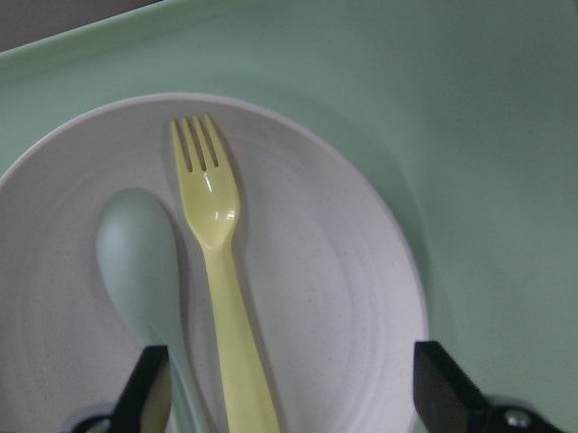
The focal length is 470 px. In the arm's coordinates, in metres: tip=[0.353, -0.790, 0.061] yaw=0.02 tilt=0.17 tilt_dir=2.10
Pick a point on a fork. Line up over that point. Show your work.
Fork: pixel (207, 182)
Where the gripper would land: (291, 324)
Offset right in the image ≈ -0.034 m
Offset up in the image ≈ 0.064 m
Image right, in the arm's axes = (cos(yaw), sin(yaw)) = (cos(0.02), sin(0.02)) = (1.000, 0.020)
Image up, in the arm's axes = (-sin(yaw), cos(yaw)) = (-0.020, 1.000)
Move = offset right · image right + offset up · image up = -0.034 · (1.000, 0.020) + 0.064 · (-0.020, 1.000) = (-0.035, 0.063) m
Target = tip + move = (0.353, -0.790) + (-0.035, 0.063) = (0.318, -0.727) m
Distance to move = √((-0.035)² + 0.063²) = 0.072 m
Lined up before moving (within 0.02 m)? 0.072 ≥ 0.02, so no
